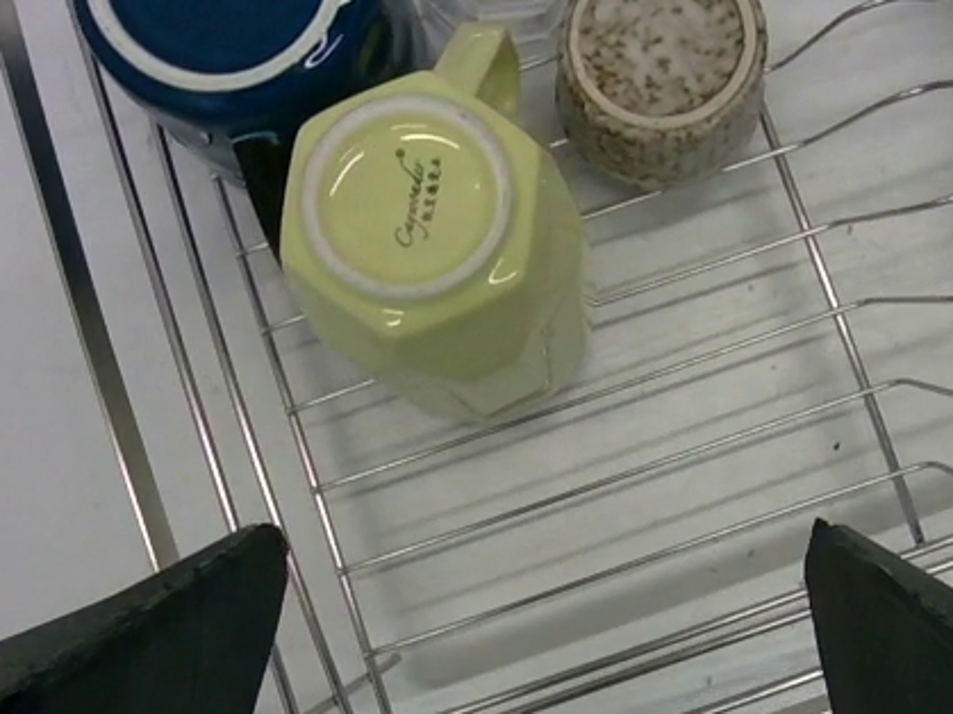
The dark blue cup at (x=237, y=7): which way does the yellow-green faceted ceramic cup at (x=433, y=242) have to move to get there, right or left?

left

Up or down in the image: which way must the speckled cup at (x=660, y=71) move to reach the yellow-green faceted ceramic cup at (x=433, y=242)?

down

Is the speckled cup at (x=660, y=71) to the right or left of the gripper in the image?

right

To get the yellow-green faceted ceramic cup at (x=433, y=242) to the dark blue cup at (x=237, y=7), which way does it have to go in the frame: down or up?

up

